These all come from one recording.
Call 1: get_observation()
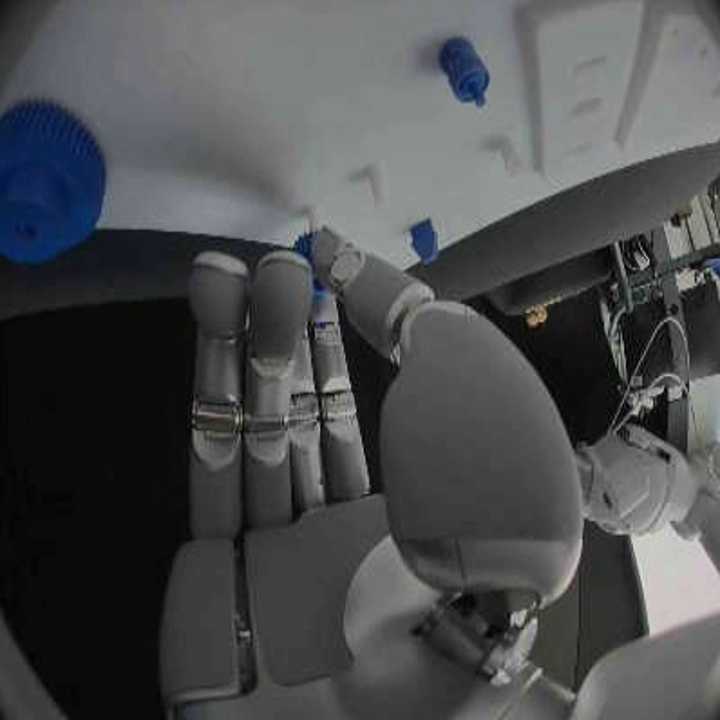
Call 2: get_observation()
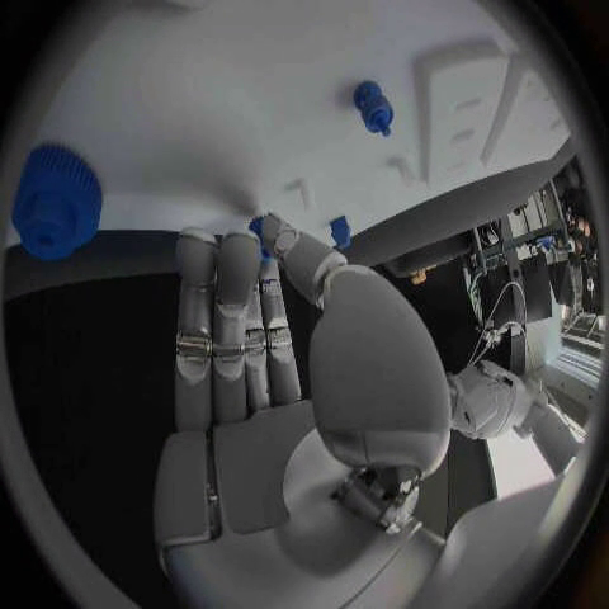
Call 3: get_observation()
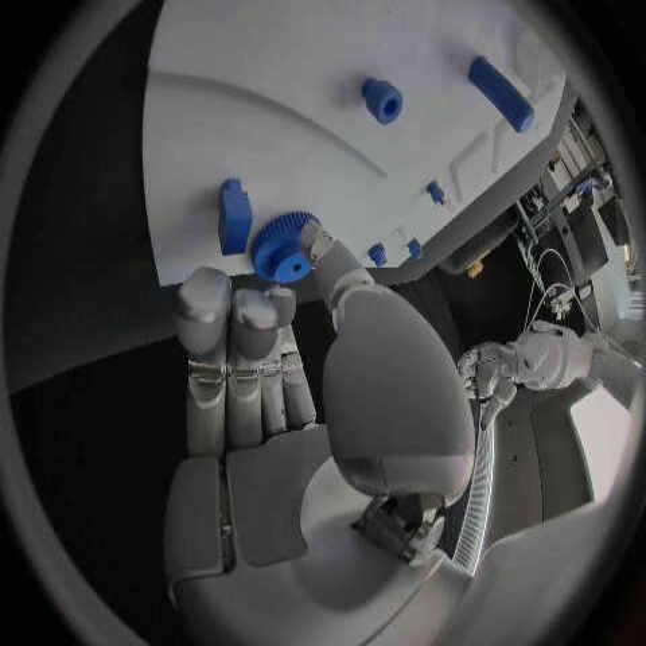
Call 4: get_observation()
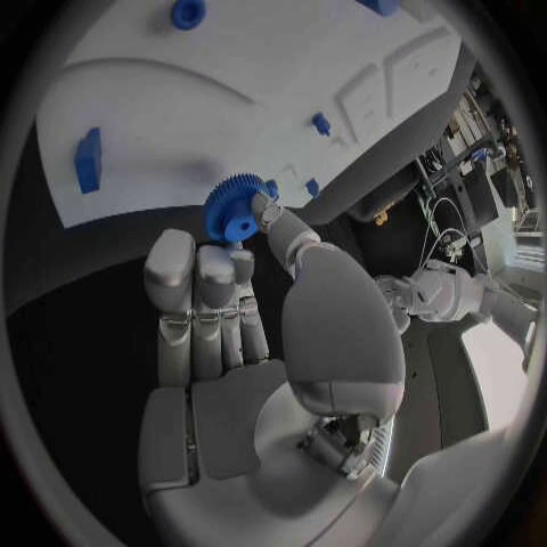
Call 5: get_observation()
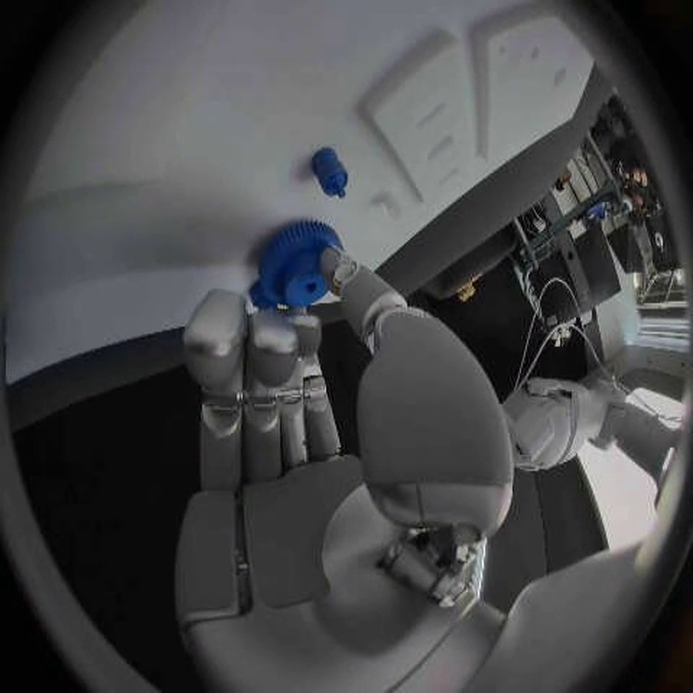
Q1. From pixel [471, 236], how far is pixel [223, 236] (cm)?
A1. 44.6

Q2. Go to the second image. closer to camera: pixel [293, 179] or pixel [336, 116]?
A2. pixel [336, 116]

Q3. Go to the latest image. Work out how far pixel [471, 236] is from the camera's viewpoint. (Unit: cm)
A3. 33.5

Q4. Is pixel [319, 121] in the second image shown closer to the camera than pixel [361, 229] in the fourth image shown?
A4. Yes.

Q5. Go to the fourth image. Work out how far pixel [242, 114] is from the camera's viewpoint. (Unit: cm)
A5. 9.4

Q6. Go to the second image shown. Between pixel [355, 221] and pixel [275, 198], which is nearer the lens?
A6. pixel [275, 198]

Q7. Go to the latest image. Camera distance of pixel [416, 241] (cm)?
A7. 24.3

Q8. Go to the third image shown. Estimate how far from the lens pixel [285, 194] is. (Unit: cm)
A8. 10.2

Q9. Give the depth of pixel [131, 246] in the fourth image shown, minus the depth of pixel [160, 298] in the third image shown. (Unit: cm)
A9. 2.6

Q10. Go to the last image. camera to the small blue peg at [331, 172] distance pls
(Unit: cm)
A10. 7.4

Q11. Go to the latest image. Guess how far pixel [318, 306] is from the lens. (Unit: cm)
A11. 27.5

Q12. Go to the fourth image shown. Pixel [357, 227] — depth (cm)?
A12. 222.9

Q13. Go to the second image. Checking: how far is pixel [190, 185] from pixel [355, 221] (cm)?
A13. 17.2

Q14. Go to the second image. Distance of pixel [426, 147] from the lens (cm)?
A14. 7.8

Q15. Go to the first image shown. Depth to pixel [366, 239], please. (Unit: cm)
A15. 18.2

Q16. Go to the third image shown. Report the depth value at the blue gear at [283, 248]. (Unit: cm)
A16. 12.3

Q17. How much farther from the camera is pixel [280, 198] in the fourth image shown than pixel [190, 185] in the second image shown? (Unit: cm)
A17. 17.7

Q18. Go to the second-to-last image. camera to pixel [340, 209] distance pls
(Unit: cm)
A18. 54.5

